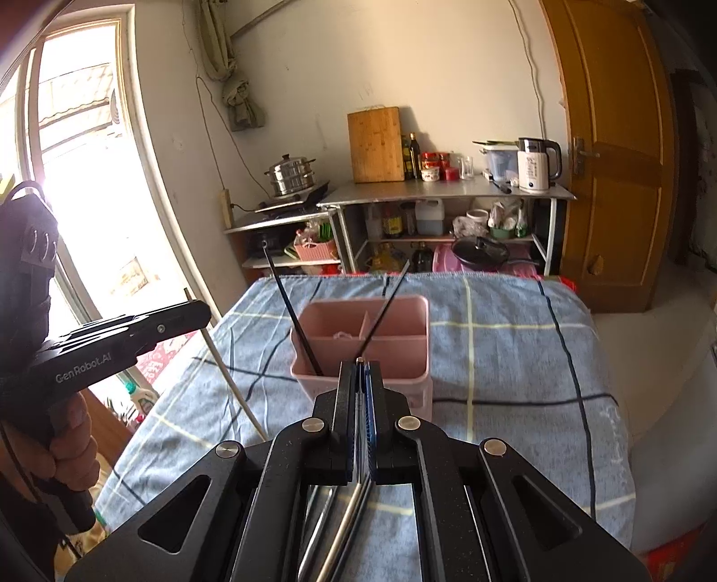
<question>i need the depth for pixel x=316, y=133
Measure in metres. Digits only.</question>
<answer>1.48</answer>
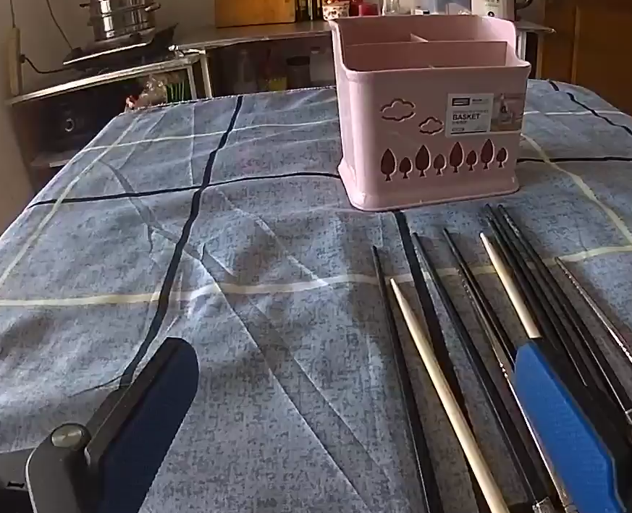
<question>i need the depth for pixel x=249, y=91
Measure in metres. Digits only.</question>
<answer>1.57</answer>
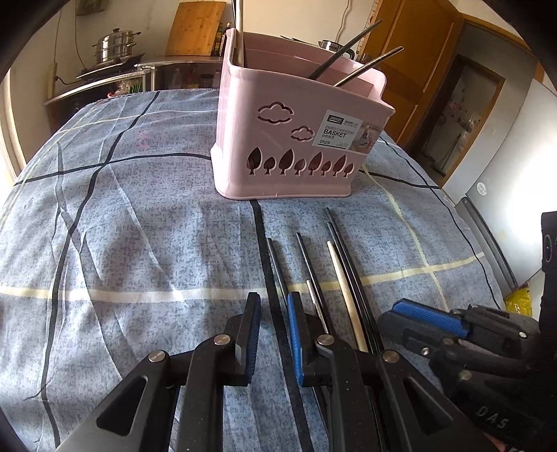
<question>i need the depth for pixel x=417, y=156
Measure in metres. Digits only.</question>
<answer>2.56</answer>
